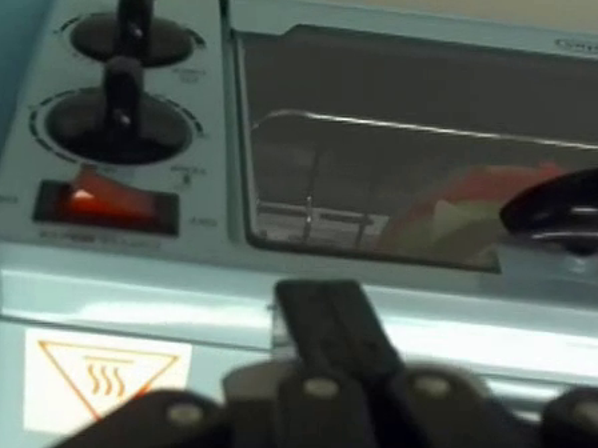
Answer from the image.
Looking at pixel (301,275) and pixel (62,86), the camera sits closer to pixel (301,275).
The distance from the camera to the button at (108,200) is 206 mm.
The straight-line distance between pixel (409,322) and pixel (313,32) is 143 mm.
The button at (108,200) lies at a distance from pixel (339,323) of about 74 mm.
Relative to the camera, pixel (339,323) sits at a depth of 153 mm.
When pixel (313,32) and pixel (92,44) are compared by camera distance, the farther is pixel (313,32).
The segment joining pixel (301,275) and pixel (62,86) has a length of 94 mm.
